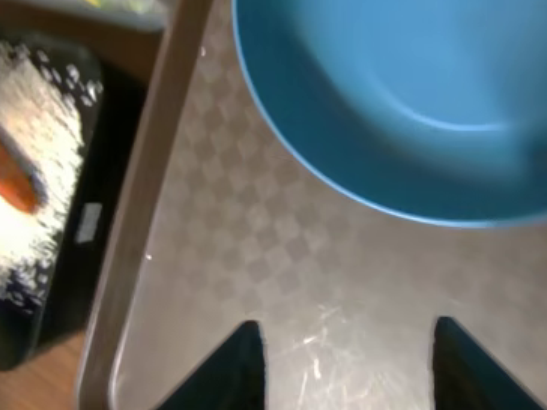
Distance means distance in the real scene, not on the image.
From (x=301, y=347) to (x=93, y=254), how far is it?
13.3cm

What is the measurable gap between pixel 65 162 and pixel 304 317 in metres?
0.185

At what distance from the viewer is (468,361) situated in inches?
3.25

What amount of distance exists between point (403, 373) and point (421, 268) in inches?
1.99

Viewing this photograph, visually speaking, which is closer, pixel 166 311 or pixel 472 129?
pixel 472 129

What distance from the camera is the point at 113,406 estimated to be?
30.6 centimetres

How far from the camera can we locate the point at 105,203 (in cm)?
29.1

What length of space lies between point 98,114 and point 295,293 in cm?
13.9

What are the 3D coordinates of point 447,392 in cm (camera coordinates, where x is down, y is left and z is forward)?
(3.4, -3.2, 8.7)

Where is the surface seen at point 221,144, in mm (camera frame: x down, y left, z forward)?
(-33, 27, 274)

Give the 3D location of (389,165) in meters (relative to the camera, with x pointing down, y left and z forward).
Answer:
(-0.017, -0.052, 0.212)

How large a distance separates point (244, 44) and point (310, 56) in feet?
0.116

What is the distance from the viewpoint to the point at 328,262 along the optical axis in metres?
0.245

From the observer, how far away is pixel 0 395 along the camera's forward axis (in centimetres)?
35.4

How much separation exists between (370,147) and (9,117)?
255 mm

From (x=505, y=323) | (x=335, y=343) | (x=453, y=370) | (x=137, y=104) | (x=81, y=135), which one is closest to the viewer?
(x=453, y=370)

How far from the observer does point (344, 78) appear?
23.5 cm

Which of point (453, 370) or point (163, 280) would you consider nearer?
point (453, 370)

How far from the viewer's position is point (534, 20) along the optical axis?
20.0cm

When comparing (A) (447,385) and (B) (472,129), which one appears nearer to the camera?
(A) (447,385)

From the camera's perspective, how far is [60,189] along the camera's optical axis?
0.327 m

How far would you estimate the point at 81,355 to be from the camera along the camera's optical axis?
32.3cm

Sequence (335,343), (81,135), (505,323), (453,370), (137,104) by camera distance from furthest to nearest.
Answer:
(81,135), (137,104), (335,343), (505,323), (453,370)
